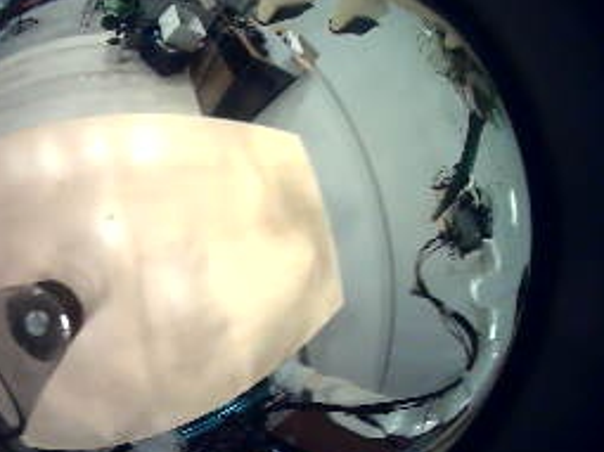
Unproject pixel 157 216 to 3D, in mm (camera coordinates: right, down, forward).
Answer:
(-261, -22, 253)

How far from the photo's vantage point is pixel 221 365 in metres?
0.304

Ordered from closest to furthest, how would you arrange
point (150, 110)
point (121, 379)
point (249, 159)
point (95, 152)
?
point (121, 379)
point (95, 152)
point (249, 159)
point (150, 110)

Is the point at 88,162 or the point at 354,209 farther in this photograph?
the point at 354,209

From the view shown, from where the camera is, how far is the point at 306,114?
3.883 ft

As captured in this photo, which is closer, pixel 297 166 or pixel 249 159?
pixel 249 159

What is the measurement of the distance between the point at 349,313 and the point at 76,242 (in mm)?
1467

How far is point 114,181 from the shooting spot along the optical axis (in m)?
0.191

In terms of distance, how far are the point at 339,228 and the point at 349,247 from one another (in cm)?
13.4

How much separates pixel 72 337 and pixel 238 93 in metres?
1.468

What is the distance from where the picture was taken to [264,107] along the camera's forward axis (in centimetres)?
132.1

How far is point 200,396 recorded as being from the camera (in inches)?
9.67

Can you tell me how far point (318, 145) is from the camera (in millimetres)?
1199

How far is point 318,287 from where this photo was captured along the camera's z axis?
25.62 inches

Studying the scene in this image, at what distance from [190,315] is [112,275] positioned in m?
0.172

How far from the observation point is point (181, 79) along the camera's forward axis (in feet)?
3.547

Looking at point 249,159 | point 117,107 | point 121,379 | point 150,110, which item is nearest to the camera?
point 121,379

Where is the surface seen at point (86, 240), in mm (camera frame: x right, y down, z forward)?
(-332, 20, 137)

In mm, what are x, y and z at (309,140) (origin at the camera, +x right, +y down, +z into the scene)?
(84, -577, 1222)

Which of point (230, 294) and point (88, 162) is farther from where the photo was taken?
point (230, 294)

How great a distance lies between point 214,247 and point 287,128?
4.000 ft

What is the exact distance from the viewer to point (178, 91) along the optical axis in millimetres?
1039

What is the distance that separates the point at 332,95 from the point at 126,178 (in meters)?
1.251
